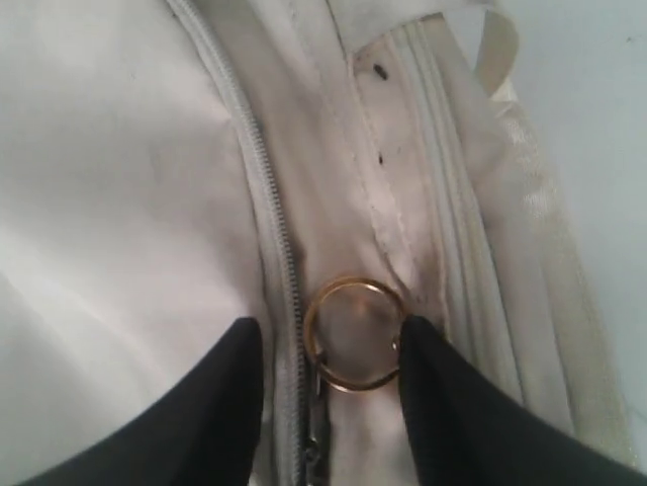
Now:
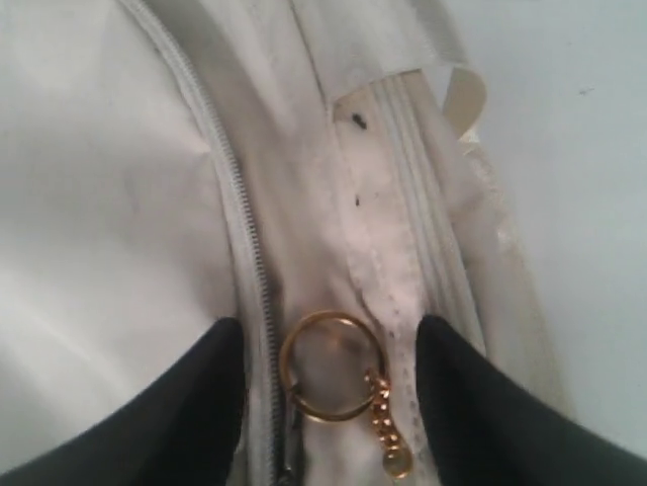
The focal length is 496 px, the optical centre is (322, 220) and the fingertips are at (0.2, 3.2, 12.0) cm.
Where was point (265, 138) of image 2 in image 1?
[286, 97]
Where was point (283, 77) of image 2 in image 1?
[304, 32]
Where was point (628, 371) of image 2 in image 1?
out of view
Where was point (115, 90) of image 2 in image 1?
[135, 58]
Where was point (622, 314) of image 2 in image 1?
out of view
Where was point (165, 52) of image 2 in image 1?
[182, 16]
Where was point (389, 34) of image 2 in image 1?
out of view
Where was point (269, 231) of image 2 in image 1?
[292, 195]
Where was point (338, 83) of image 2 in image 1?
[358, 33]
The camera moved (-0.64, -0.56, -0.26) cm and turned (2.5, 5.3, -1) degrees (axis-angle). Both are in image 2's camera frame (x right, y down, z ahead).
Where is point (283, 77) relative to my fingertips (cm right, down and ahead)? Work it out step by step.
Same point in image 1: (304, 32)
Lens distortion: small
Without the rotation = (304, 32) rotated by (-2.5, -5.3, 1) degrees = (261, 54)
Shift in y = 54 - 77 = -23 px
Pixels from centre = 54 - 220 = -166 px
Depth = (focal length * move down - pixels from centre * move ahead) / shift = (496 * (-0.56) - (-166) * (-0.26)) / (-23) = (-277.76 - 43.16) / (-23) = -320.92 / (-23) = 14.0 cm
Right of the camera = (x - centre x) * depth / focal length = (283 - 322) * 14.0 / 496 = -1.1 cm
Down from the camera = (y - centre y) * depth / focal length = (77 - 220) * 14.0 / 496 = -4.0 cm
Offset = (right, down, depth) - fingertips = (-1.1, -4.0, 14.0) - (0.2, 3.2, 12.0) = (-1.3, -7.2, 2.0) cm
Would the fingertips close on that exact spot? no
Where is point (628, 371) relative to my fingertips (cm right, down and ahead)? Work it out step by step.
Same point in image 1: out of view, so can't triangulate
Depth by eye ~ 20.6 cm
Right of the camera ~ 12.5 cm
Down from the camera ~ 6.1 cm
Offset = (right, down, depth) - fingertips = (12.5, 6.1, 20.6) - (0.2, 3.2, 12.0) = (12.3, 2.9, 8.6) cm
Would the fingertips close on that exact spot? no
